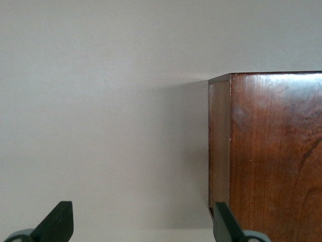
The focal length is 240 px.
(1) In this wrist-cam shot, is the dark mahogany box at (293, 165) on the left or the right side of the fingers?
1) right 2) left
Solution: 1
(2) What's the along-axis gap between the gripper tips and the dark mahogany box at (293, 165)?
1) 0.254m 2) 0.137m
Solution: 1
